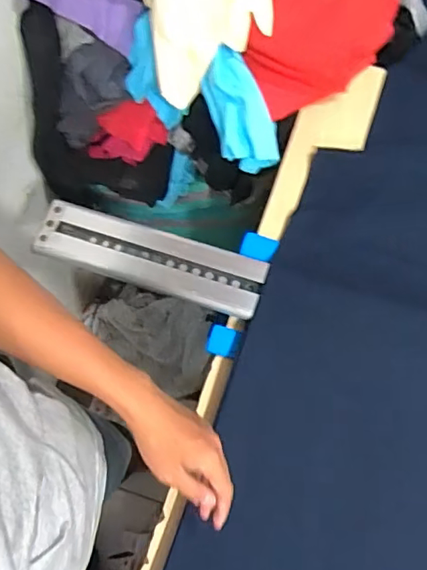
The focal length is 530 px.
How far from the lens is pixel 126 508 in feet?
4.40

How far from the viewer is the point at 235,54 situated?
31.92 inches

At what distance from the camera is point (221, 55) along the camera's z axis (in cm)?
80.0

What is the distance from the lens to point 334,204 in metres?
0.77

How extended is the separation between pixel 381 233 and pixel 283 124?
0.25 meters

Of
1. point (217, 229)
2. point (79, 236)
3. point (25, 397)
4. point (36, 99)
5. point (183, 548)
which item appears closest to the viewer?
point (25, 397)

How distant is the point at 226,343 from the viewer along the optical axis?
741 mm

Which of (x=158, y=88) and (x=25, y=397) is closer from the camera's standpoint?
(x=25, y=397)

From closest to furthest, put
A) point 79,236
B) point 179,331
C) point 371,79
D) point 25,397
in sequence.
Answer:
point 25,397 < point 79,236 < point 371,79 < point 179,331

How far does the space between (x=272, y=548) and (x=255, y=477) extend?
9.0 centimetres

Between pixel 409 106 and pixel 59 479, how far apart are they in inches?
29.96

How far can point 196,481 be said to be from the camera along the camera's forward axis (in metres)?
0.57

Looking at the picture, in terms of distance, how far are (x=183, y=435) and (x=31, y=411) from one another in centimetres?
15.5

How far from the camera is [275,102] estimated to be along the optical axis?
2.842 feet

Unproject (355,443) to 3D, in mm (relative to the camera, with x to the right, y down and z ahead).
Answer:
(193, 215, 701)

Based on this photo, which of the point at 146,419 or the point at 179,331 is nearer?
the point at 146,419

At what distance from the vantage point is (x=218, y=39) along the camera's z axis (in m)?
0.80

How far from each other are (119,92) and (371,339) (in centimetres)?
56.8

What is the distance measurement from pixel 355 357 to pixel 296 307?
10.4cm

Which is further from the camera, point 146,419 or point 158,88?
point 158,88

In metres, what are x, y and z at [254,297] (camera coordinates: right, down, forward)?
(0.057, 0.018, 0.734)

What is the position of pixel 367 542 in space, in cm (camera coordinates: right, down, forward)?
(20.0, 33.4, 66.0)

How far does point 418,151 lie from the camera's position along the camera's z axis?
31.87 inches
